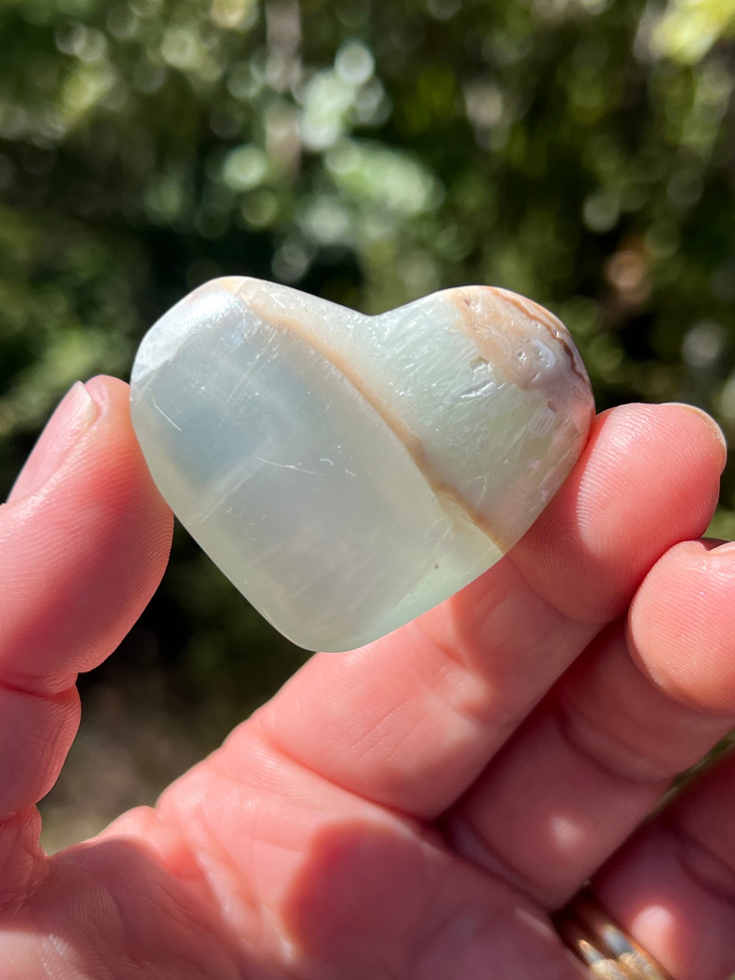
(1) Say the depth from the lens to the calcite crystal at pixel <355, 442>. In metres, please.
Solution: Approximately 0.116 m.
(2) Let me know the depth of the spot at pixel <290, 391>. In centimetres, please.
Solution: Approximately 11.6 cm.
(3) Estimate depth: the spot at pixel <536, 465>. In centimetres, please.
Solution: Approximately 11.7 cm.
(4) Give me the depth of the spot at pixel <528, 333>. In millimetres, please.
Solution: Approximately 116 mm.
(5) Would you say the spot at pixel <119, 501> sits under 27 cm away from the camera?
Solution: Yep.
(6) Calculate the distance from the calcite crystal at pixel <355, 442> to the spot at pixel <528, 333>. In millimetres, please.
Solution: Approximately 24 mm.
